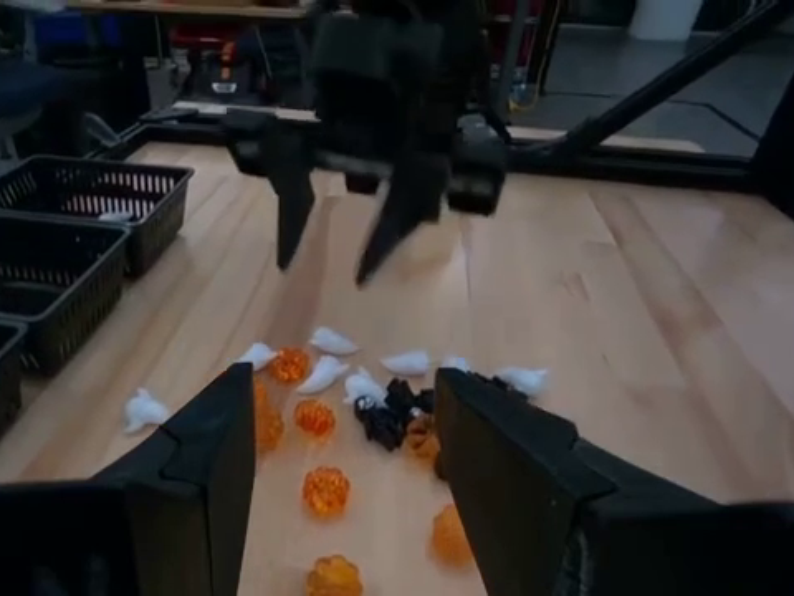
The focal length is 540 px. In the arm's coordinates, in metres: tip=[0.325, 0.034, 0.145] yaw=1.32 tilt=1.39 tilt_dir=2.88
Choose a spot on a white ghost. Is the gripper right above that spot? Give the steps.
White ghost: pixel (328, 370)
Going straight down, the gripper lands: below the picture
Error right in the picture ~ -0.003 m
Error up in the picture ~ 0.172 m
Picture right, in the arm's axes = (cos(yaw), sin(yaw)) = (cos(1.32), sin(1.32)) = (0.248, 0.969)
Picture up, in the arm's axes = (-sin(yaw), cos(yaw)) = (-0.969, 0.248)
Move = error right * picture right + error up * picture up = -0.003 * (0.248, 0.969) + 0.172 * (-0.969, 0.248) = (-0.167, 0.040) m
Target = tip + move = (0.325, 0.034) + (-0.167, 0.040) = (0.158, 0.074) m
Distance to move = sqrt((-0.167)**2 + 0.040**2) = 0.172 m
Lined up (within 0.02 m)? 0.172 >= 0.02, so no
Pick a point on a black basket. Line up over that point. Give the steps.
Black basket: pixel (12, 267)
Going straight down, the gripper lands: below the picture
Error right in the picture ~ -0.241 m
Error up in the picture ~ 0.276 m
Picture right, in the arm's axes = (cos(yaw), sin(yaw)) = (cos(1.32), sin(1.32)) = (0.248, 0.969)
Picture up, in the arm's axes = (-sin(yaw), cos(yaw)) = (-0.969, 0.248)
Move = error right * picture right + error up * picture up = -0.241 * (0.248, 0.969) + 0.276 * (-0.969, 0.248) = (-0.327, -0.165) m
Target = tip + move = (0.325, 0.034) + (-0.327, -0.165) = (-0.002, -0.131) m
Distance to move = sqrt((-0.327)**2 + (-0.165)**2) = 0.366 m
Lined up to begin with (within 0.02 m)? 0.366 >= 0.02, so no
